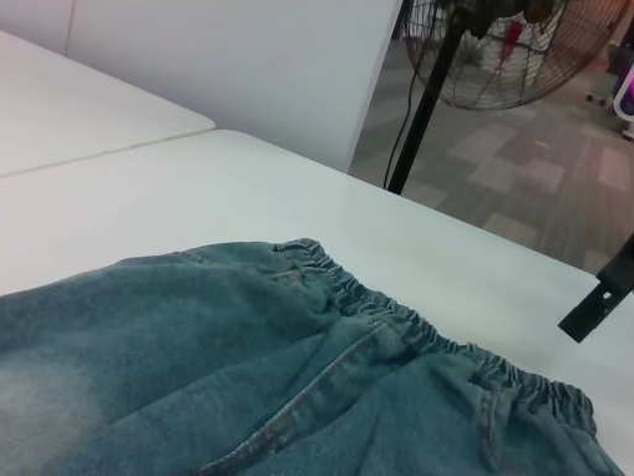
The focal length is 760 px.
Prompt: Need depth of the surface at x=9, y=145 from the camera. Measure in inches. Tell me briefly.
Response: Looks like 24.8 inches.

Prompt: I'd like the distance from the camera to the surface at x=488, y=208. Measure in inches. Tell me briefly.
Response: Roughly 120.1 inches from the viewpoint.

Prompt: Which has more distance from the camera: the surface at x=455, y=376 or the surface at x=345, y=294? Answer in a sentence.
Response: My answer is the surface at x=345, y=294.

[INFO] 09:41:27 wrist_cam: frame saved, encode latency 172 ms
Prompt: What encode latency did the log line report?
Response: The log line reported an encode latency of 172 ms.

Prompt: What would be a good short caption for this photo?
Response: Denim garment with an elastic waistband

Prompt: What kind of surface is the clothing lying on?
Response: A smooth white tabletop

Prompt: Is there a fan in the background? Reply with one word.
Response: Yes

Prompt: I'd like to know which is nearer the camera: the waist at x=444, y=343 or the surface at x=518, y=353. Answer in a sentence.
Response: That's the waist at x=444, y=343.

